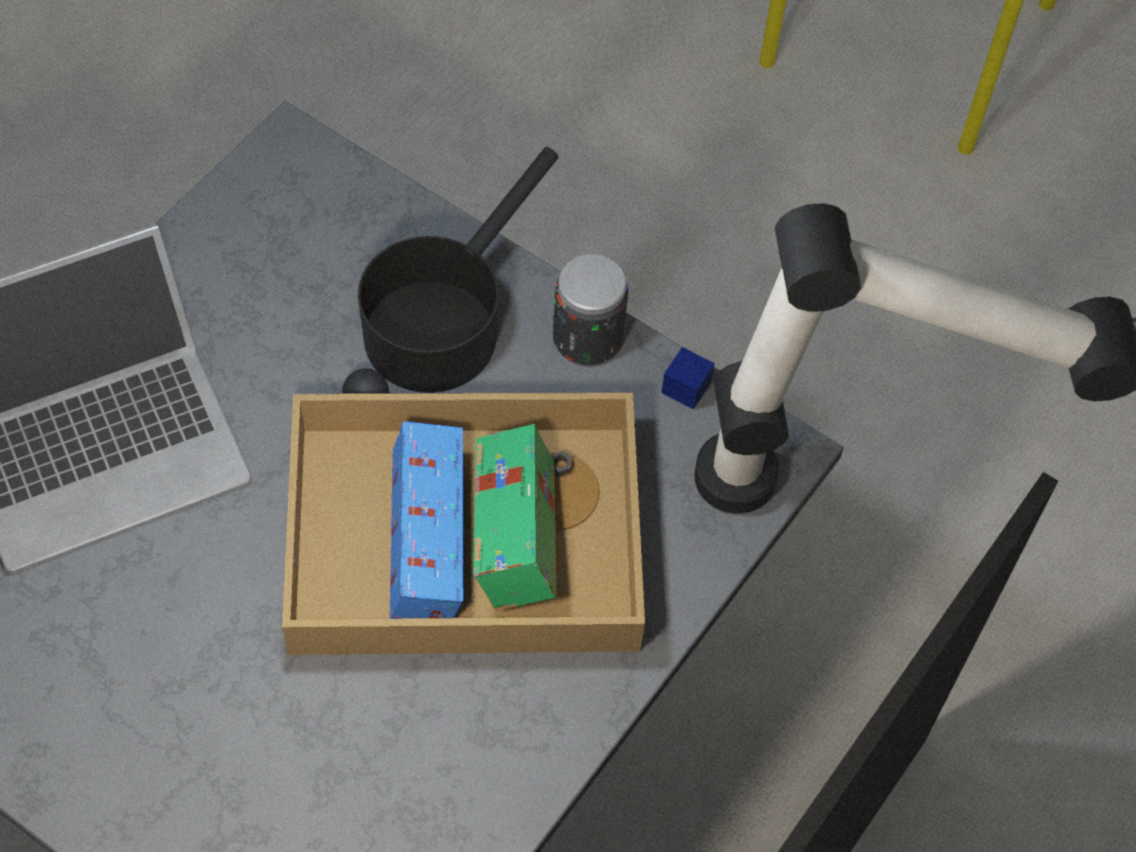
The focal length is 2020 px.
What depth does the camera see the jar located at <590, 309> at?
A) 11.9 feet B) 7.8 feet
B
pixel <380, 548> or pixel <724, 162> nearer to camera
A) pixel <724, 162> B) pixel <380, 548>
B
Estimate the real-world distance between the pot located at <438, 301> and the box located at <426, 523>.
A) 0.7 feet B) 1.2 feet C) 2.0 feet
B
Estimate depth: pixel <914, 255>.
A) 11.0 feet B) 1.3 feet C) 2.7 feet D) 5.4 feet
A
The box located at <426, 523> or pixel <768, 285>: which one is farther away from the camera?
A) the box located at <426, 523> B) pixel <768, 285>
B
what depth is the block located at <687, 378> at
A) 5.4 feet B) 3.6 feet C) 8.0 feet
C
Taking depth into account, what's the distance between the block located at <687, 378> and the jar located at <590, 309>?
0.5 feet
